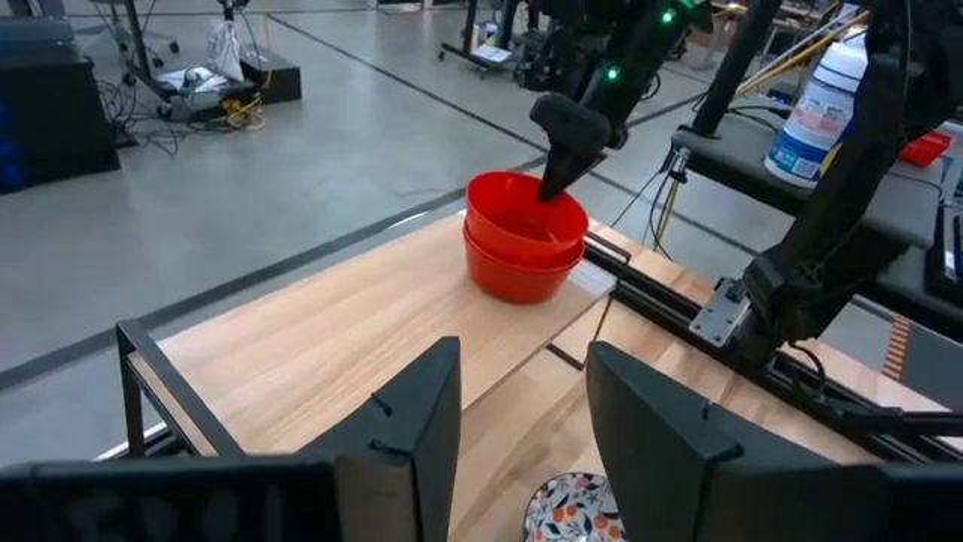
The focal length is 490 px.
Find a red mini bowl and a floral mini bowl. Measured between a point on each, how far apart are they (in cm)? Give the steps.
Red mini bowl: at (513, 283), depth ≈ 44.5 cm
Floral mini bowl: at (569, 512), depth ≈ 44.6 cm
Offset in the image plane ≈ 21.7 cm
Depth offset = 44.6 - 44.5 = 0.1 cm
Distance = sqrt(offset in the image plane^2 + depth offset^2) = sqrt(21.7^2 + 0.1^2) = 21.7 cm
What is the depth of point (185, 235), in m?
2.051
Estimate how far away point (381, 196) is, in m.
2.542
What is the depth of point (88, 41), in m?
3.221
